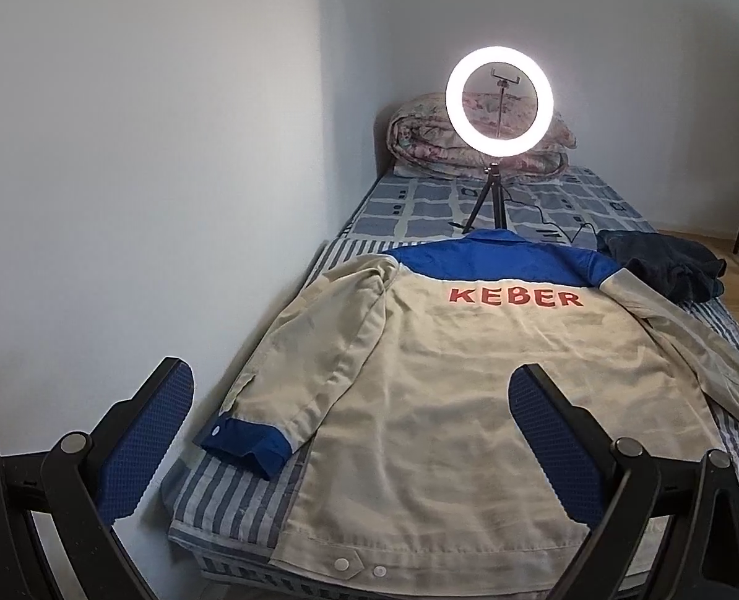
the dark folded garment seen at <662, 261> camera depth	23.0 inches
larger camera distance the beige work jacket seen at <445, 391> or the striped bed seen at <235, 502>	the beige work jacket
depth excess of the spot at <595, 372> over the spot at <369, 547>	6.2 inches
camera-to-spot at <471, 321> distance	21.6 inches
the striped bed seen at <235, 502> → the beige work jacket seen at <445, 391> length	10.3 inches
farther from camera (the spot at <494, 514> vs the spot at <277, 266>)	the spot at <277, 266>
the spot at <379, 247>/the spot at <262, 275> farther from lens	the spot at <379, 247>
